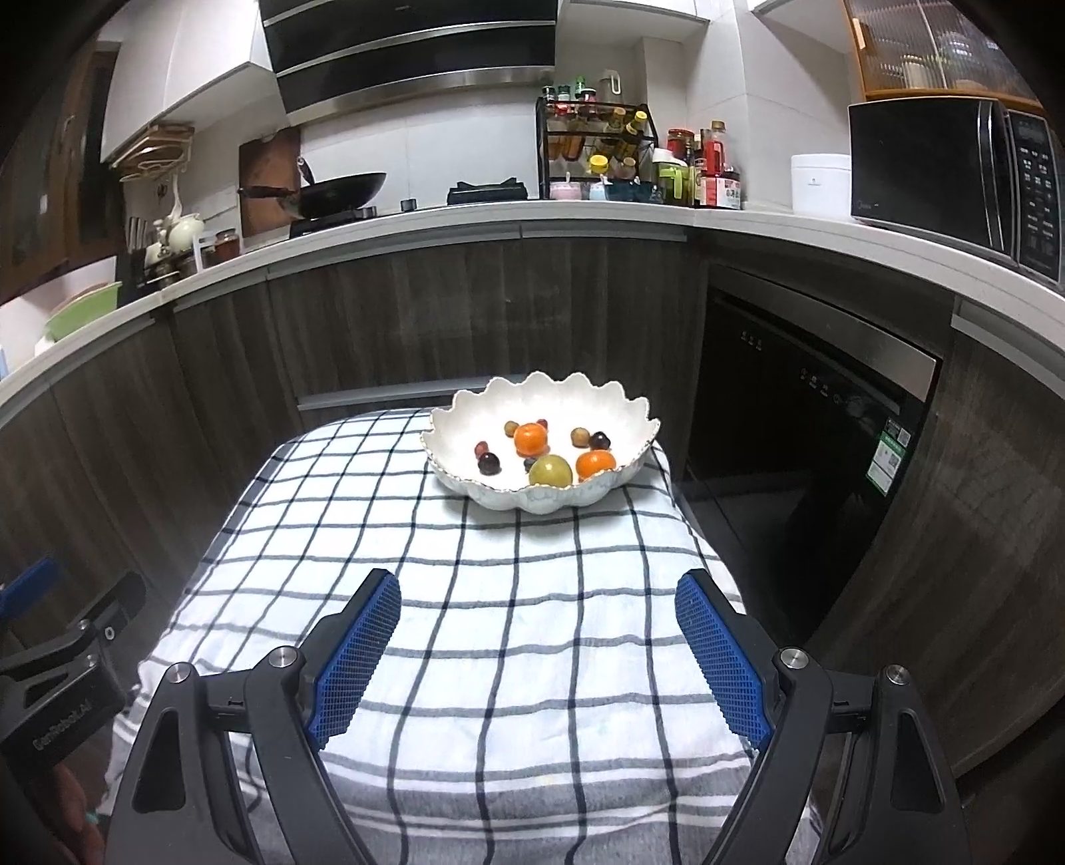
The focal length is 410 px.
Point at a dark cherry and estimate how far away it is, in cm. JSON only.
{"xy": [490, 464], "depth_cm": 50.2}
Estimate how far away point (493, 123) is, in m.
1.002
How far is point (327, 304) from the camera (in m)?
0.786
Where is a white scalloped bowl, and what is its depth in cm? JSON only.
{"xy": [567, 404], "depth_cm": 60.2}
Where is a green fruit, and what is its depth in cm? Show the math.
Position in the image: (549, 470)
Opposite edges: (531, 467), (572, 473)
Span in pixels = √((572 - 531)² + (473 - 467)²) = 41 px
Real span ≈ 4.4 cm
Depth = focal length × real span / span in pixels = 410 × 4.4 / 41 = 44.0 cm
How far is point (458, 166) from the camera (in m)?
1.081
